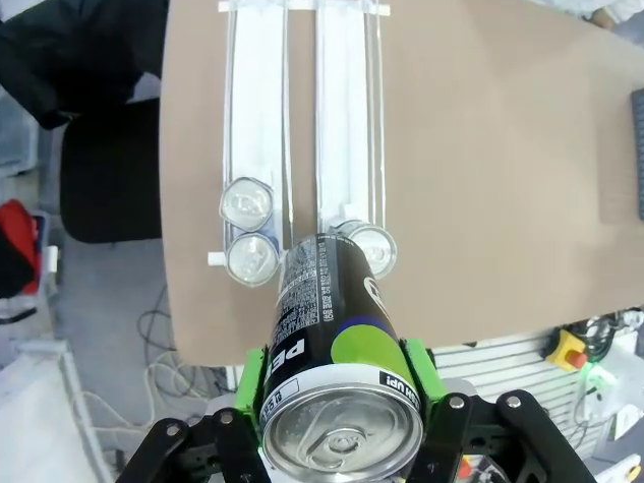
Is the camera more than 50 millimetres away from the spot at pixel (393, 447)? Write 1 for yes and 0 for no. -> 1
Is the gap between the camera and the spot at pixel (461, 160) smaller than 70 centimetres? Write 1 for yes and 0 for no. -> 1
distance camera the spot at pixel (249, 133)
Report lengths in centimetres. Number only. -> 46.7
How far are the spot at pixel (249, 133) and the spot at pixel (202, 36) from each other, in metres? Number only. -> 0.168
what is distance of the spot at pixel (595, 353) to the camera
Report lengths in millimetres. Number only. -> 709
